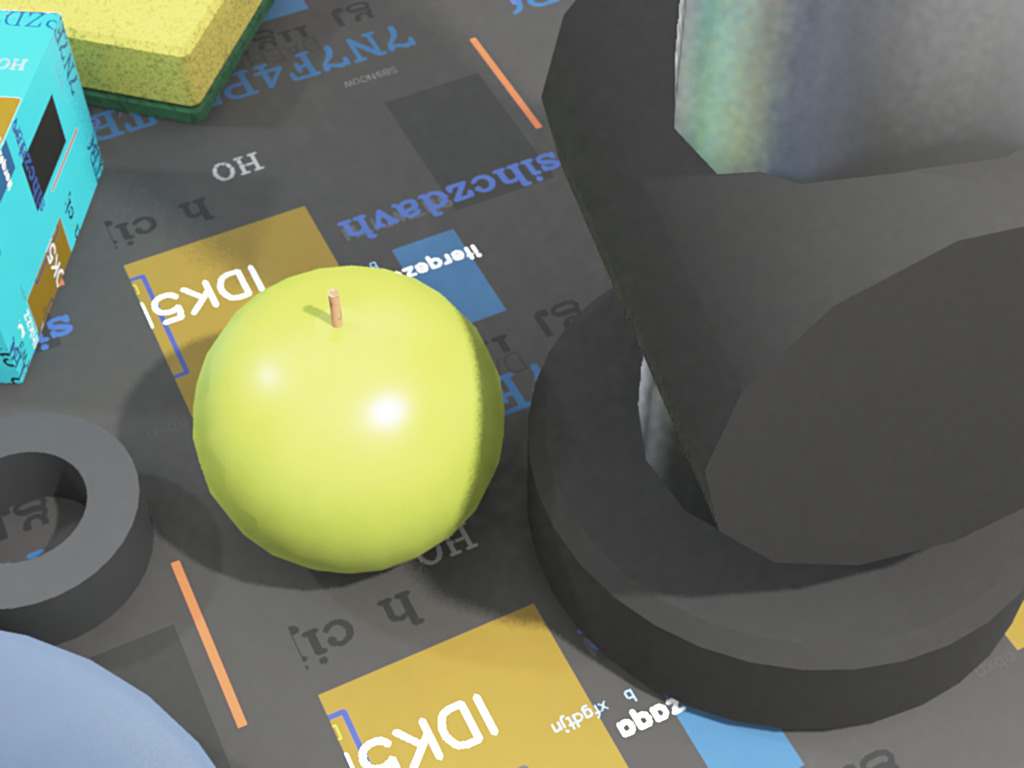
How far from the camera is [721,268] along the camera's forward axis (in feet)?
0.853

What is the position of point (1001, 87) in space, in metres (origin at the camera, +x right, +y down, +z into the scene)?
(0.075, -0.045, 0.234)

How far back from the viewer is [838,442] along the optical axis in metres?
0.270

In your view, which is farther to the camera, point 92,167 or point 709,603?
point 92,167

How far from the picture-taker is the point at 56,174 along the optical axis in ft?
1.388

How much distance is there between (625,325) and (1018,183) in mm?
144

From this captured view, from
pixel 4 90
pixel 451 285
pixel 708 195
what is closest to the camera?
pixel 708 195

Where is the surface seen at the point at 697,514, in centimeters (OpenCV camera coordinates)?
(4.1, 2.9, 33.9)

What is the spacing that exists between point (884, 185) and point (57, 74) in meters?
0.258

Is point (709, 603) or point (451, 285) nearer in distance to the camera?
point (709, 603)

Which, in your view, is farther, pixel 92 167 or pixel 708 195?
pixel 92 167

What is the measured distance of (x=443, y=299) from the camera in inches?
13.93

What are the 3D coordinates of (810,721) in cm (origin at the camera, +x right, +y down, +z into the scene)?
(6.6, 7.5, 33.8)

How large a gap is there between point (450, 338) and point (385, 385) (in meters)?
0.022

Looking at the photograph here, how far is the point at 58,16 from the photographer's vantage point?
417mm

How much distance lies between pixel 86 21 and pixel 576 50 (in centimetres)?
21.3

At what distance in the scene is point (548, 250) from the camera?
44.0 cm

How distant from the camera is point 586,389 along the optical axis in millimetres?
363

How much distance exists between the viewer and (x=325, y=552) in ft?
1.110

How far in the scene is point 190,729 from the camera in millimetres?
345

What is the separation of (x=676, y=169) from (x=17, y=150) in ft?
0.652

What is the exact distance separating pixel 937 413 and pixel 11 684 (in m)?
0.203

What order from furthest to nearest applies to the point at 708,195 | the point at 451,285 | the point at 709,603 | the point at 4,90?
the point at 451,285 > the point at 4,90 > the point at 709,603 > the point at 708,195
